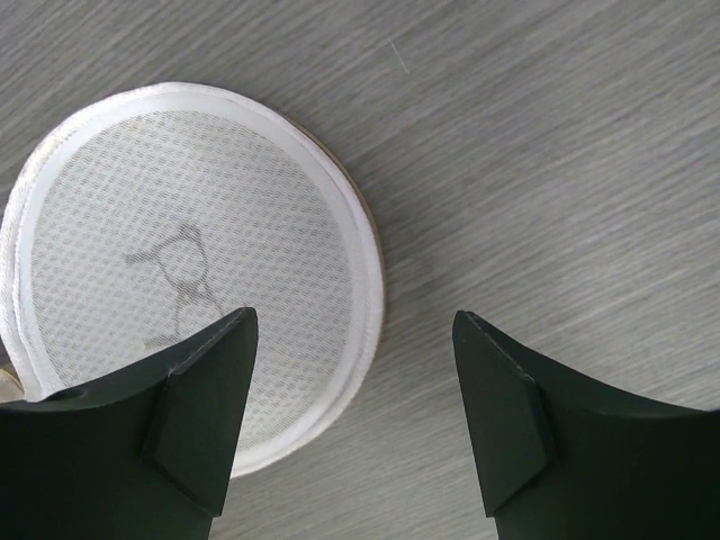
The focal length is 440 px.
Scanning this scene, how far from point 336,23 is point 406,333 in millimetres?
122

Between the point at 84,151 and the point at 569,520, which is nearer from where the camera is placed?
the point at 569,520

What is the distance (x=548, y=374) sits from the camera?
9.1 centimetres

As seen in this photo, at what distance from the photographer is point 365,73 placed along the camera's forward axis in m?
0.16

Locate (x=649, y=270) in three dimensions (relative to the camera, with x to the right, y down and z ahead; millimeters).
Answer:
(107, 0, 162)

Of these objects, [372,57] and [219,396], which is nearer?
[219,396]

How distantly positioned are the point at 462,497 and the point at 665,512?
154 mm

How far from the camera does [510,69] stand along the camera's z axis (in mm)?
157

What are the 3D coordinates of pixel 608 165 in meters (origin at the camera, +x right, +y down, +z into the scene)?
(0.089, -0.037, 0.158)

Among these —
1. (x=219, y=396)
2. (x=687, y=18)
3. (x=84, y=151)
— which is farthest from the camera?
(x=84, y=151)

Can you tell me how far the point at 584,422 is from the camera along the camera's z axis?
6.4 centimetres

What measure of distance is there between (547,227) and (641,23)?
0.245ft

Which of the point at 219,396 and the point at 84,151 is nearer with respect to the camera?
the point at 219,396

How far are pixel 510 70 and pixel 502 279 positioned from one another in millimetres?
77

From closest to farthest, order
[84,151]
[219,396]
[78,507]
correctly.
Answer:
[78,507], [219,396], [84,151]

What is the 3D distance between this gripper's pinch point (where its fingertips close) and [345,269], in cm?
2.8

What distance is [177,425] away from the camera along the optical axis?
8.7 centimetres

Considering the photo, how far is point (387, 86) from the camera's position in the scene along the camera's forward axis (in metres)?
0.16

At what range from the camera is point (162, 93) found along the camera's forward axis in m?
0.17

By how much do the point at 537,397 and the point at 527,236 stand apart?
3.82 inches

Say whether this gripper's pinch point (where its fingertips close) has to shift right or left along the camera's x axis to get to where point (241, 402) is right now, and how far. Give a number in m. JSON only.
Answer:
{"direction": "left", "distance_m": 0.033}

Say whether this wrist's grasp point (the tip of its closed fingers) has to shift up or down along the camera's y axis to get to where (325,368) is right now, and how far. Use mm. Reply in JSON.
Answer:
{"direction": "down", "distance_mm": 22}

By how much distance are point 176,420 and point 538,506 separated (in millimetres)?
71

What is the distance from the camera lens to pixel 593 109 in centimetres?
15.5

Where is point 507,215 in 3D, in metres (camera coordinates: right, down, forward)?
(0.055, -0.020, 0.166)

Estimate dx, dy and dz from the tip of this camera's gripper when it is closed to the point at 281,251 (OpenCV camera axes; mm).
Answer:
(-29, -25, 25)

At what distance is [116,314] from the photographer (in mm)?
187
